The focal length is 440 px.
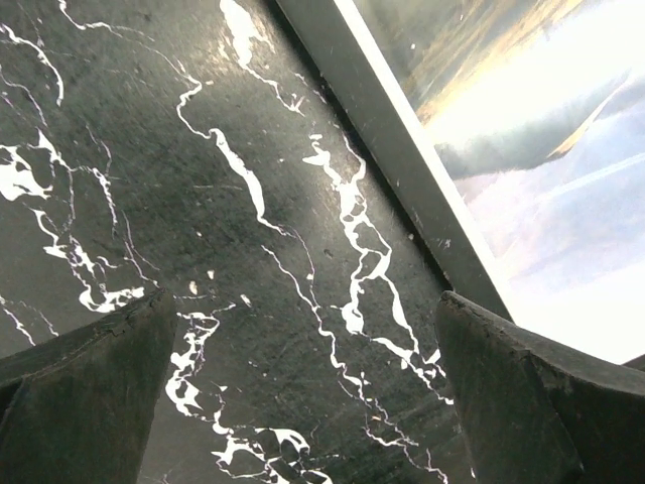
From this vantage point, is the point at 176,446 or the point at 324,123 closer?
the point at 324,123

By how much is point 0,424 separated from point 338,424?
0.774 feet

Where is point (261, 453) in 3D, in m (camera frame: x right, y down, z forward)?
(-0.038, 0.132, 0.268)

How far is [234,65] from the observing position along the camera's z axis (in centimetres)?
19.9

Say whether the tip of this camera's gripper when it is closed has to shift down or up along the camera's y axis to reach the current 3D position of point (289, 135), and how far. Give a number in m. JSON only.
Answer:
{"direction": "up", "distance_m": 0.071}

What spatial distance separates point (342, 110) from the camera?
0.217 metres

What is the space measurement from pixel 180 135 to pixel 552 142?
182 mm

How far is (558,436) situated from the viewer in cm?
7.7

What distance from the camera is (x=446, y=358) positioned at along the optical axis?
0.140 meters

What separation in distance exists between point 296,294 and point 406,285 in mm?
65

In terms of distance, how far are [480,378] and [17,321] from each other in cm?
21.5

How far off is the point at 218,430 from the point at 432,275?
0.515 feet

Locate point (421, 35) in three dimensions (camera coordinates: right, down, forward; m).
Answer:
(0.046, -0.096, 0.204)

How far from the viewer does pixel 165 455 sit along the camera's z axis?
25.2 cm

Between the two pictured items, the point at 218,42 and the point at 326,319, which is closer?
the point at 218,42

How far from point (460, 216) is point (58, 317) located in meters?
0.212

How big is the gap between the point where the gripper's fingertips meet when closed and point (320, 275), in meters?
0.092

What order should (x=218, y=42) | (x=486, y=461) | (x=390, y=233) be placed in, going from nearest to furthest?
1. (x=486, y=461)
2. (x=218, y=42)
3. (x=390, y=233)

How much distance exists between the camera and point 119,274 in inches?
8.47

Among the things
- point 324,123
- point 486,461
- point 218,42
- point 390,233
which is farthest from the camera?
point 390,233

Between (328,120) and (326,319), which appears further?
(326,319)

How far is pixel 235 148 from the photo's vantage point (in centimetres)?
21.1

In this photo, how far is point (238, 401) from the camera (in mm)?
253

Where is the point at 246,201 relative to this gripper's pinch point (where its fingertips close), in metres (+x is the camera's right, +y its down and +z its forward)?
(-0.032, -0.040, 0.070)

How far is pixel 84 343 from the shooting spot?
93 millimetres

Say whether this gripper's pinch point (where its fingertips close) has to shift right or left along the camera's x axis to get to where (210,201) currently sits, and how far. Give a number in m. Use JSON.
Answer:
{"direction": "left", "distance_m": 0.049}

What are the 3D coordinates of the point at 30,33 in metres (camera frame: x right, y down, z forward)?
(-0.122, -0.087, 0.177)
